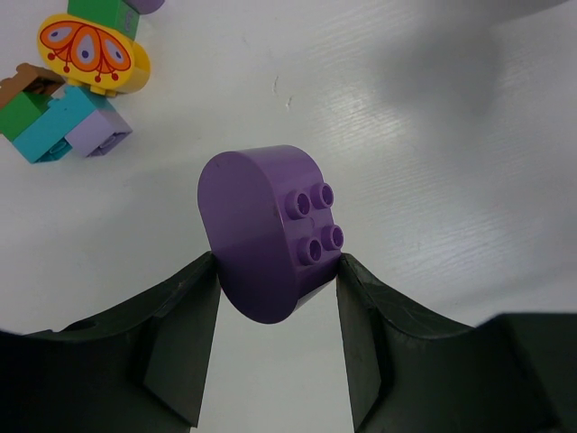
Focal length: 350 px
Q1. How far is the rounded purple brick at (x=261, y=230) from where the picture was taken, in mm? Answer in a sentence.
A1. The distance between the lens and the rounded purple brick at (x=261, y=230) is 121 millimetres.

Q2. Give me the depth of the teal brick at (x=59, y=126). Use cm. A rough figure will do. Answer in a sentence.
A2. Looking through the camera, the teal brick at (x=59, y=126) is about 24 centimetres away.

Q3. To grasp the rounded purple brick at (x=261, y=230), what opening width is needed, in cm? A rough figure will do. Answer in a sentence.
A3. The rounded purple brick at (x=261, y=230) is approximately 5 centimetres in width.

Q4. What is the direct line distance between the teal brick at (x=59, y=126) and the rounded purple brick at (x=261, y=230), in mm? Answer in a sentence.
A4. The estimated distance from the rounded purple brick at (x=261, y=230) to the teal brick at (x=59, y=126) is 206 millimetres.

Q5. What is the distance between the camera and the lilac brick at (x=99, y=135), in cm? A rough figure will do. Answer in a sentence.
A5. The z-distance from the camera to the lilac brick at (x=99, y=135) is 25 centimetres.

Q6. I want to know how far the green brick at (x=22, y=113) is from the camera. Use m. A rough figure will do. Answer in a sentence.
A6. The camera sees the green brick at (x=22, y=113) at a depth of 0.24 metres.

